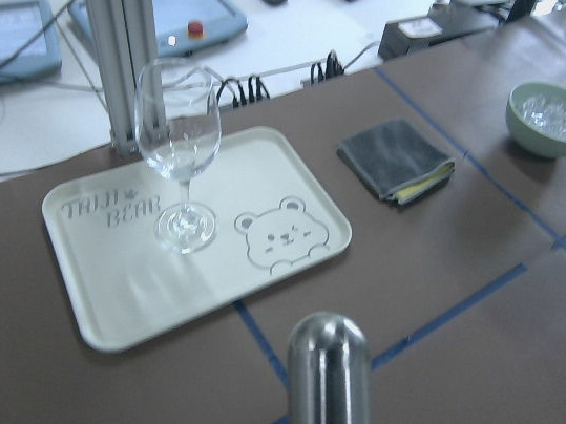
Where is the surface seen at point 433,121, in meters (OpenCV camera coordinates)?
(0.231, -0.140, 0.748)

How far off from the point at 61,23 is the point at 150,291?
2.410 feet

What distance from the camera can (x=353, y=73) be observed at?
80.5 cm

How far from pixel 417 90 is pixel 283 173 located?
0.999 ft

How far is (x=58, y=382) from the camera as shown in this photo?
44.6 cm

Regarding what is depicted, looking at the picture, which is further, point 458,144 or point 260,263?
point 458,144

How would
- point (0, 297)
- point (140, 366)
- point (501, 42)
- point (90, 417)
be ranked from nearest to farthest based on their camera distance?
point (90, 417) < point (140, 366) < point (0, 297) < point (501, 42)

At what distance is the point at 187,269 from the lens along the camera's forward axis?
53.6 cm

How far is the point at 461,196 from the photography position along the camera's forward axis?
650mm

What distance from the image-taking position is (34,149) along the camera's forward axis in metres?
0.77

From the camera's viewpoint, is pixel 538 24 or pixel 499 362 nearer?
pixel 499 362

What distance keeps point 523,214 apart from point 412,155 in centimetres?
16.5

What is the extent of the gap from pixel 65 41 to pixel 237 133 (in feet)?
1.68

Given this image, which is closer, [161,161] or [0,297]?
[161,161]

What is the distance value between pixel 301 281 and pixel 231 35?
0.65 meters

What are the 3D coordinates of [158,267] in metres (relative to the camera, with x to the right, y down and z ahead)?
(-0.136, 0.060, 0.535)

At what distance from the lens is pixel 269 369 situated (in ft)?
1.55

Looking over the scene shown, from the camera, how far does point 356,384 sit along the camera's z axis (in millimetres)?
118

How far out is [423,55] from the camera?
864mm

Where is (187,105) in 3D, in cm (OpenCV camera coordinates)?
(-8.3, -9.3, 42.9)

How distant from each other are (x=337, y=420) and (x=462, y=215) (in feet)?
1.84

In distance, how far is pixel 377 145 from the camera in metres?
0.68

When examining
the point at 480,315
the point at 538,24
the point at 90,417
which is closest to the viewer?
the point at 90,417
